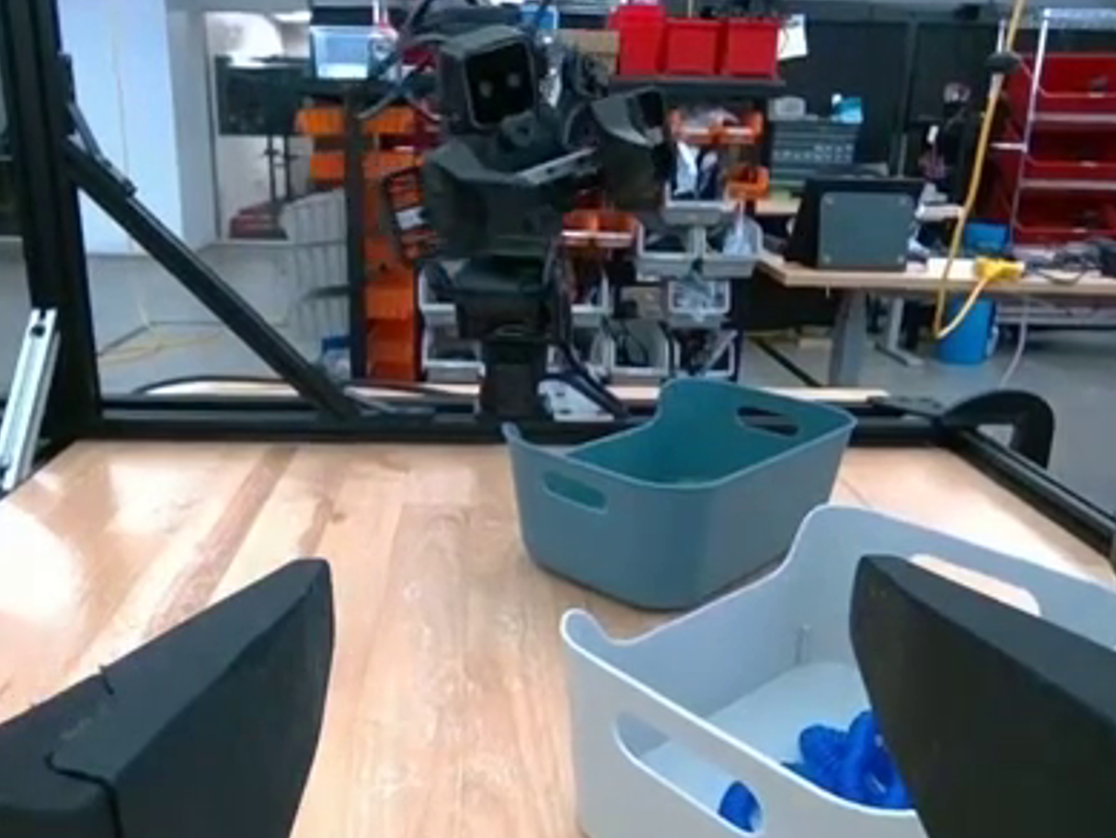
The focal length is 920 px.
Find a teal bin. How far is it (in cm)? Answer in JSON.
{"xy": [661, 512], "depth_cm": 46.6}
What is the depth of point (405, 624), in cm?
47.9
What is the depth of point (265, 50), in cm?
463.6
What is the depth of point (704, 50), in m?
2.15
